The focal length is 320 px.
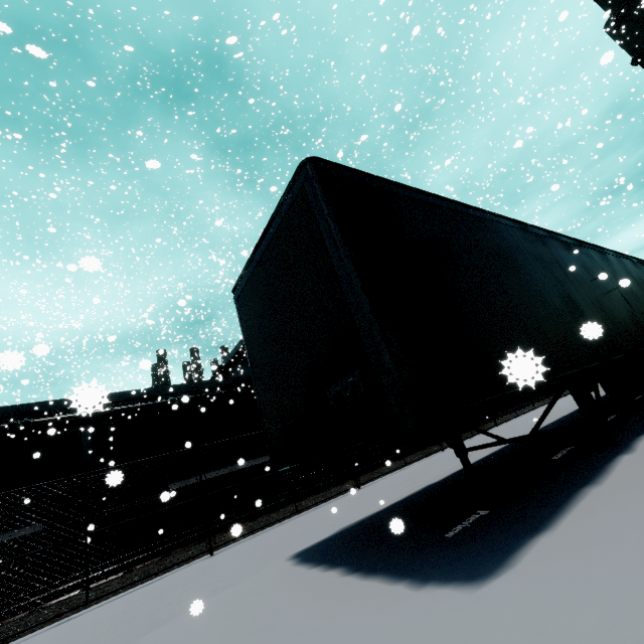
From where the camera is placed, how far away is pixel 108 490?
1781 centimetres

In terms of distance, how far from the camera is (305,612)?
232cm

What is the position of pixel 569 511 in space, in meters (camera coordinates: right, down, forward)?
(1.94, 1.49, 2.53)

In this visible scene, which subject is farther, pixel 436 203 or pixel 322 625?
pixel 436 203

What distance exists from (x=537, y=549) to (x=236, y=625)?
7.43 feet

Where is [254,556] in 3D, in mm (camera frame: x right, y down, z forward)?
(-1336, 4623, 6336)

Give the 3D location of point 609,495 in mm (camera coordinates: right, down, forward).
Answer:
(2307, 1394, 2586)

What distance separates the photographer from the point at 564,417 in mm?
8570

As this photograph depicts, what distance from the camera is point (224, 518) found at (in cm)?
989

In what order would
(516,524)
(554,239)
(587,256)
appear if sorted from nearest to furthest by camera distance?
(516,524) → (554,239) → (587,256)

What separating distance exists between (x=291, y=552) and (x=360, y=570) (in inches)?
165

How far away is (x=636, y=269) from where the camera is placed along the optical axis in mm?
9656

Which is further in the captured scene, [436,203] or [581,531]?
[436,203]

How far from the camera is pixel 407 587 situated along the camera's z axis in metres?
2.21

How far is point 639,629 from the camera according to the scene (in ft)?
4.13

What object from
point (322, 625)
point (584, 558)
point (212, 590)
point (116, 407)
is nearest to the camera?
point (584, 558)

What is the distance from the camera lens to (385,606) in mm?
2043

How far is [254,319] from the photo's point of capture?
14.7 ft

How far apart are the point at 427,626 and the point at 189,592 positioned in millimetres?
4935

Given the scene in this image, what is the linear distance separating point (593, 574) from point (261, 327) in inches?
144

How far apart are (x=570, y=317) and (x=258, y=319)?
15.2ft

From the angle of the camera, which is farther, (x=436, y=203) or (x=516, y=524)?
(x=436, y=203)

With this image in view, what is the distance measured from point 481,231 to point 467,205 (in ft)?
1.78
